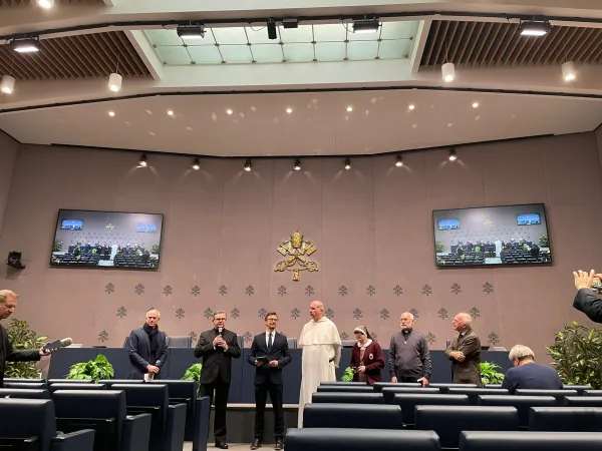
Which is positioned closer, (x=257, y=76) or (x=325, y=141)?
(x=257, y=76)

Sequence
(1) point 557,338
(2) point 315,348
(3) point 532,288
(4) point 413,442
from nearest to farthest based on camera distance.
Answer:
1. (4) point 413,442
2. (2) point 315,348
3. (1) point 557,338
4. (3) point 532,288

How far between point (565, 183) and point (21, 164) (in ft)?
37.6

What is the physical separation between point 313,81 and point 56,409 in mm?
6062

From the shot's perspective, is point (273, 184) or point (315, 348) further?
point (273, 184)

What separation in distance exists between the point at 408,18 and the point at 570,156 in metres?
5.24

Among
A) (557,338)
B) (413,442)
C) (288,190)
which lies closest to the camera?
(413,442)

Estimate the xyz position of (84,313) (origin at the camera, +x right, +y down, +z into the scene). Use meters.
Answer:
(-4.41, 1.79, 8.90)

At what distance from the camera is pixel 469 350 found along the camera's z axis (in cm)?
439

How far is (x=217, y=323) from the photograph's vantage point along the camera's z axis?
208 inches

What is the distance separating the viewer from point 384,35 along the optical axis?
6723 millimetres

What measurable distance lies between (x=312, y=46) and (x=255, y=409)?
5457mm

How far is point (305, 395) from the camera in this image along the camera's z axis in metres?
5.07

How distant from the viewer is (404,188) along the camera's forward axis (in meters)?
9.66

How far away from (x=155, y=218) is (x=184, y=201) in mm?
736

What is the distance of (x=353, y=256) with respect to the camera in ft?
31.0

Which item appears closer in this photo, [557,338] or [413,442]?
[413,442]

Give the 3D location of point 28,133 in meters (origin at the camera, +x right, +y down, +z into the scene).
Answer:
(-5.79, -1.95, 9.27)

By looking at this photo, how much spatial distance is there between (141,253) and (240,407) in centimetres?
497

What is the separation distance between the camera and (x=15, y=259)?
8836mm

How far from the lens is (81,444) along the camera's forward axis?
2.03 m

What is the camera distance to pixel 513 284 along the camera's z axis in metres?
8.52

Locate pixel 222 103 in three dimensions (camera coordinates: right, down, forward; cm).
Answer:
(-143, -222, 795)
